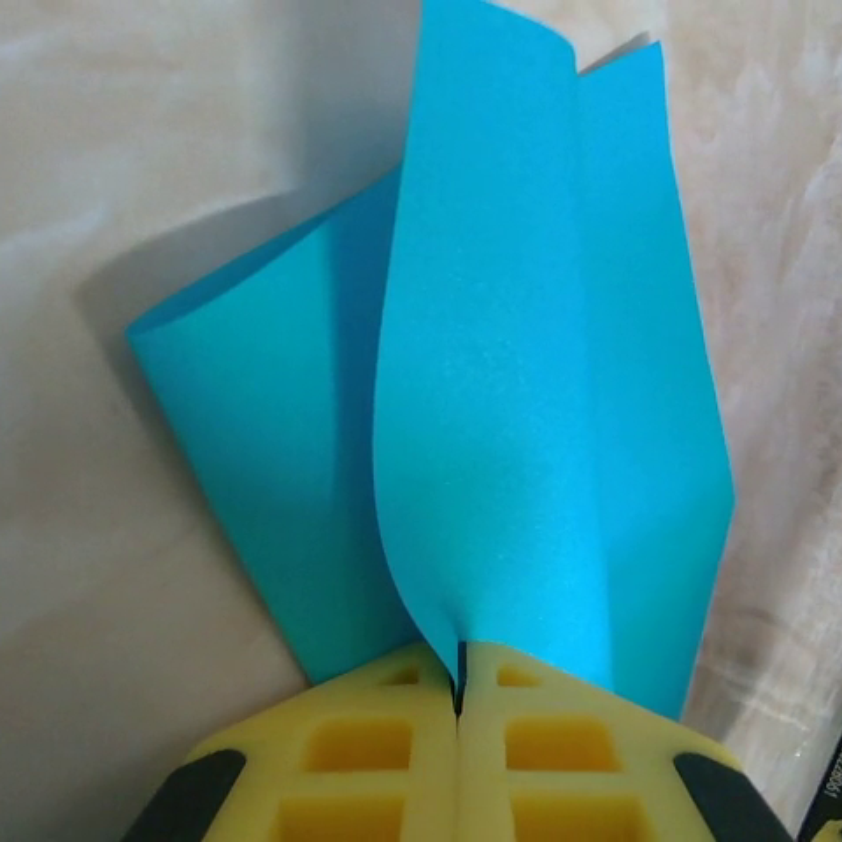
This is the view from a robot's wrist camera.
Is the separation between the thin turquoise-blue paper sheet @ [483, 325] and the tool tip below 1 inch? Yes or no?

No

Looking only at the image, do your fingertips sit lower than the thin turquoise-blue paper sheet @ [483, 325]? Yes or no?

Yes

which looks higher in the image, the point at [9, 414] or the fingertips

The point at [9, 414]

